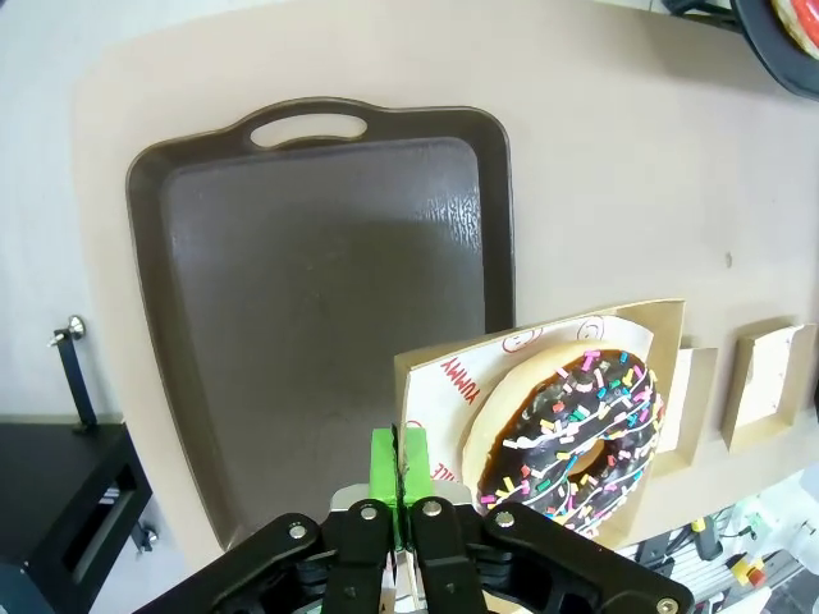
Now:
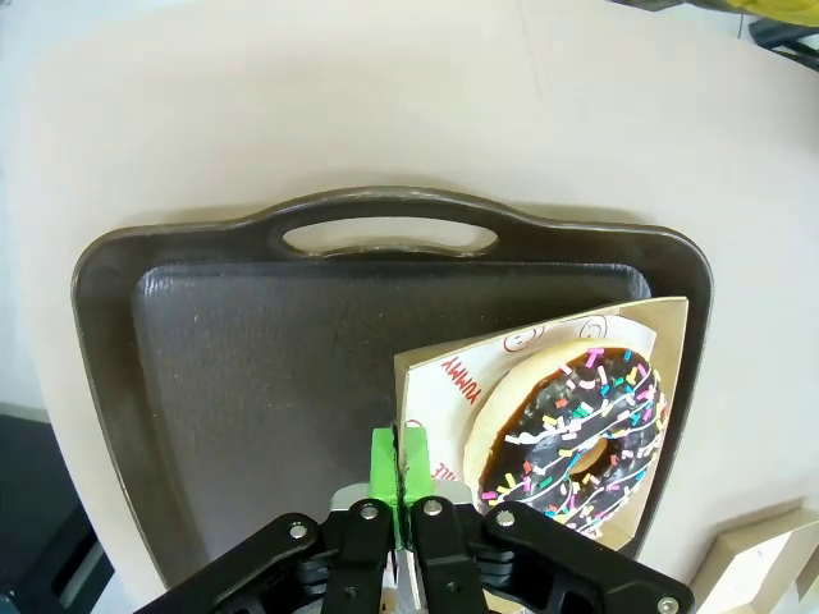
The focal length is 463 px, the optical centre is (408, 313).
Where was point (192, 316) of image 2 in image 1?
[198, 194]
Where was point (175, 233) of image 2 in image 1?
[191, 140]
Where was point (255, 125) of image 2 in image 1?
[233, 83]
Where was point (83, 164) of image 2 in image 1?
[128, 115]
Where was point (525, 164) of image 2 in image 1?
[383, 86]
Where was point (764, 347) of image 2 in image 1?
[586, 188]
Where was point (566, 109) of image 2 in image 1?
[405, 53]
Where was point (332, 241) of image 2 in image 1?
[278, 138]
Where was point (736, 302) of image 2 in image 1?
[549, 156]
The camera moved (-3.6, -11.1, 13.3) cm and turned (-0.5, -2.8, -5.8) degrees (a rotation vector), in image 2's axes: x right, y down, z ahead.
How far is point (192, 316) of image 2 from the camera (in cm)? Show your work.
Same point in image 1: (198, 194)
Lens distortion: too large to triangulate
Depth ~ 19.9 cm
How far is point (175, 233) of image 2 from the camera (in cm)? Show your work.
Same point in image 1: (191, 140)
Lens distortion: too large to triangulate
Depth ~ 17.1 cm
